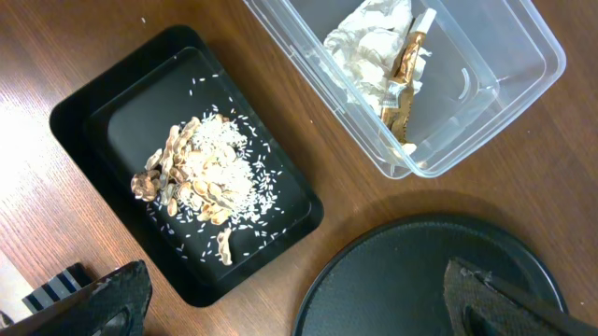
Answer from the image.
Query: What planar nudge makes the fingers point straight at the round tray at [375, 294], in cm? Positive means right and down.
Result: (10, 24)
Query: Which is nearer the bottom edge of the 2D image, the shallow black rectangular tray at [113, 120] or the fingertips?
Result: the fingertips
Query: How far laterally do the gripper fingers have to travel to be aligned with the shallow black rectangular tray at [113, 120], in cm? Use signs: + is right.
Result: -22
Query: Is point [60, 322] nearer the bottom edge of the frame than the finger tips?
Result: yes
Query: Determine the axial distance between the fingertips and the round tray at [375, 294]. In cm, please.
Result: 20
